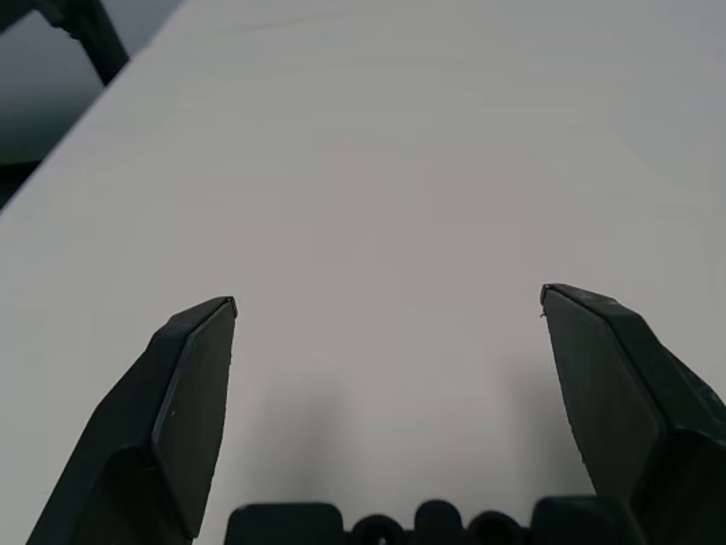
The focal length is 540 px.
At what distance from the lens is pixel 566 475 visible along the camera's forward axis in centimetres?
15.4

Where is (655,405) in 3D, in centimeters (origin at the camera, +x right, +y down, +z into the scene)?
(4.5, 2.0, 8.1)

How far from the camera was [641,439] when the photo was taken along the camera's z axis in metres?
0.083

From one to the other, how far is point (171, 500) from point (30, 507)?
13.0 cm

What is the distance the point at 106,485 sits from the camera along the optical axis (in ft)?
0.241

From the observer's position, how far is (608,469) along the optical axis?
0.093 m

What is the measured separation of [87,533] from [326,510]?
32 mm

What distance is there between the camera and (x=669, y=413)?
0.260 ft

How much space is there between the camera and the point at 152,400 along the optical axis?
0.084 m

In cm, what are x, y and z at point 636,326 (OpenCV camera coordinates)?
(5.0, 1.0, 9.8)

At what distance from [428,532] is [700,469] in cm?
4.2

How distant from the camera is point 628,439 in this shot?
0.087 m

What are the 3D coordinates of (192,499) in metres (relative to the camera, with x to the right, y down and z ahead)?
(-0.029, 0.038, 0.088)

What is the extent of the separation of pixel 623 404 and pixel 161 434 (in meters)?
0.075

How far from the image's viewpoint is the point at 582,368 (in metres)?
0.107

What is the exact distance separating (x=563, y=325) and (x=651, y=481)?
0.041 meters

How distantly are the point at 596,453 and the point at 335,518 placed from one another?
0.187 feet

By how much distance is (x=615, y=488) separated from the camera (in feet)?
0.294
